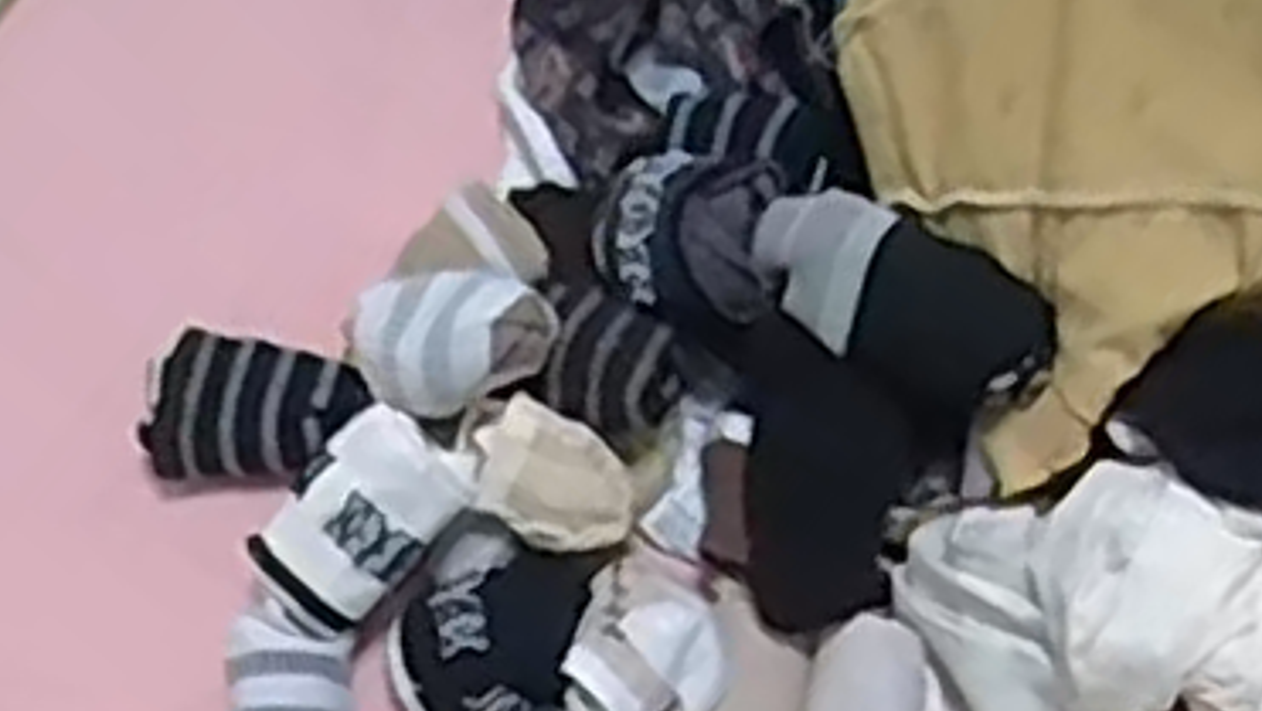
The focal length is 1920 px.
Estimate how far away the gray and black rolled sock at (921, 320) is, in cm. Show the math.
Endpoints: (762, 211), (1038, 379)
Physical size ≈ 12.9 cm
Size in the image = √((1038 - 762)² + (379 - 211)²) = 323 px
Depth = focal length × physical size / size in the image = 1920 × 12.9 / 323 = 76.7 cm
